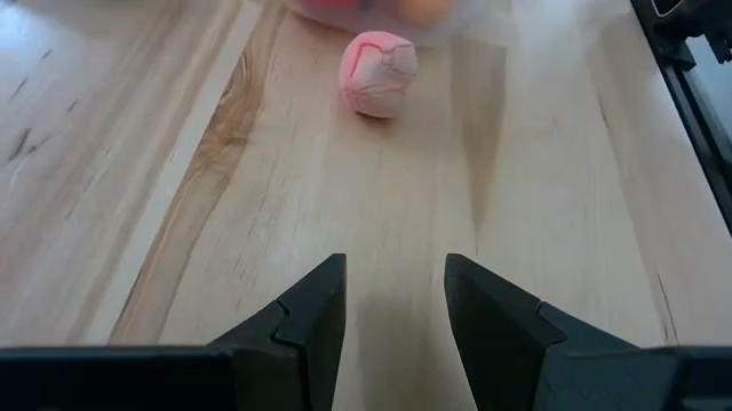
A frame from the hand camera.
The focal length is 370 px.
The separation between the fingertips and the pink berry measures 7cm.
